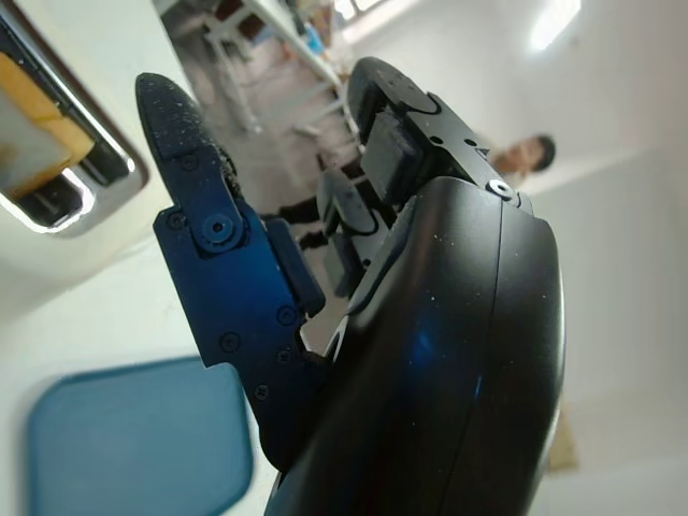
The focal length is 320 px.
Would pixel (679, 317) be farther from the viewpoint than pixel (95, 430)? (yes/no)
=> yes
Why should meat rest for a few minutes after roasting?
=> Resting helps the meat keep more of its juices when it is cut.
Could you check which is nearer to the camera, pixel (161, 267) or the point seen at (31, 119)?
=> the point seen at (31, 119)
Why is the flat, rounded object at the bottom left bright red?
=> It isn't red; it's blue.
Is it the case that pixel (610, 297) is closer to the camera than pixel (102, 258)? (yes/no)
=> no
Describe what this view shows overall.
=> A black robot hand or gripper with jointed fingers fills the middle of the view, above a pale surface. A blue, rounded flat object and a shiny metal-edged object with something yellowish in it are on the left. The background is a tilted, blurry room with white walls, a bright light and part of a person's head.
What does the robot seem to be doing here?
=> It seems to be working at a table with its fingers open and empty, but the exact task isn't clear.
